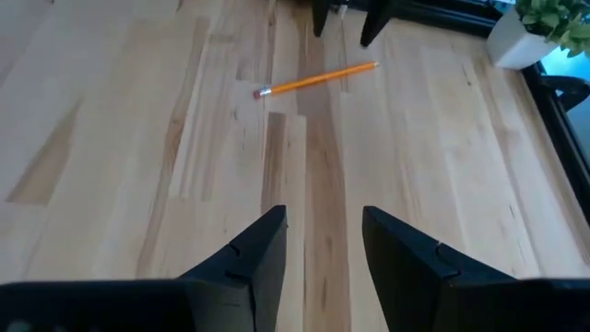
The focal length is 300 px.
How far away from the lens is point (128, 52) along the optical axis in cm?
34.5

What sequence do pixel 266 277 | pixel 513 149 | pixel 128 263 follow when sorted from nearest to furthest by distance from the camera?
pixel 266 277
pixel 128 263
pixel 513 149

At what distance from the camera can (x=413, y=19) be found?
493 mm

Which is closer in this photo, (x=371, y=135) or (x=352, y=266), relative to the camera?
(x=352, y=266)

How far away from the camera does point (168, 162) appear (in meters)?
0.296

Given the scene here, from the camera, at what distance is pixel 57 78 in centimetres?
31.1

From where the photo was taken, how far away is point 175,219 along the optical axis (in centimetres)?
27.3

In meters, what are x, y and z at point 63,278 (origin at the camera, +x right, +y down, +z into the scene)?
(-0.187, 0.088, 0.233)

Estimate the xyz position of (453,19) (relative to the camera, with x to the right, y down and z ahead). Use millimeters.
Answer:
(253, -245, 494)

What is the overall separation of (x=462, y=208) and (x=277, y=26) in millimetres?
339

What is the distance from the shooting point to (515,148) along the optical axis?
0.413 m

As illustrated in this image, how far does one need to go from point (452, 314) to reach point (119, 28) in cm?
43.8

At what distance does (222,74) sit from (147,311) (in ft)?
1.173

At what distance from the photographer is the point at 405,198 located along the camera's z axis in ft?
1.104

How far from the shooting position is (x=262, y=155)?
0.322 m

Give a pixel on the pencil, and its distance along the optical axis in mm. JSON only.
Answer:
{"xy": [315, 79], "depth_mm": 384}

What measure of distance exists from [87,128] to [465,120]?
0.457m

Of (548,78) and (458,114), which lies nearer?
(458,114)
